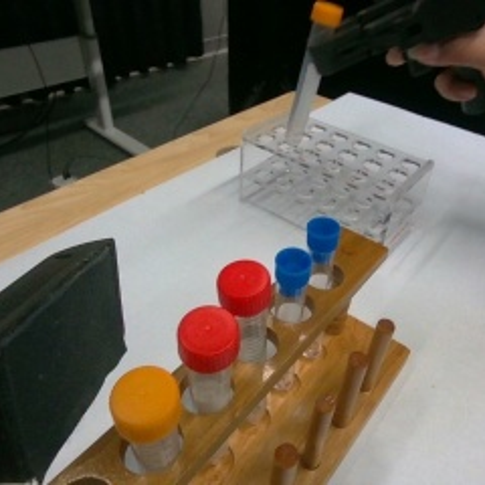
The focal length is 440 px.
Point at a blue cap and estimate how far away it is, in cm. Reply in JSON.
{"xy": [294, 261], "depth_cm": 19.2}
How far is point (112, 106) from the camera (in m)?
2.089
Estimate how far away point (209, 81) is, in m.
2.415
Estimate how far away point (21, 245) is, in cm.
39.7
